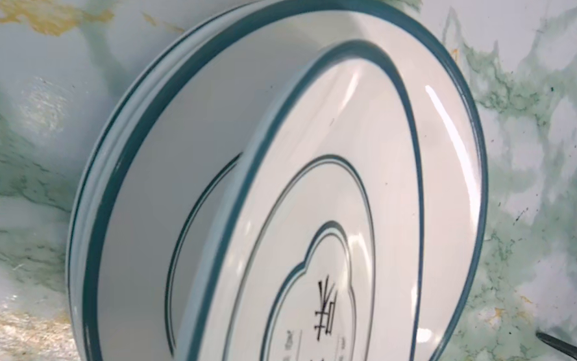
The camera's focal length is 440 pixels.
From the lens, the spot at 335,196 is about 14.8 centimetres away.
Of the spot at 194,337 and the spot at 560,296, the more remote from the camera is the spot at 560,296.
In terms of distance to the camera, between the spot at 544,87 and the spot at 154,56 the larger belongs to the spot at 544,87.
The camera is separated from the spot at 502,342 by 33.4 centimetres.
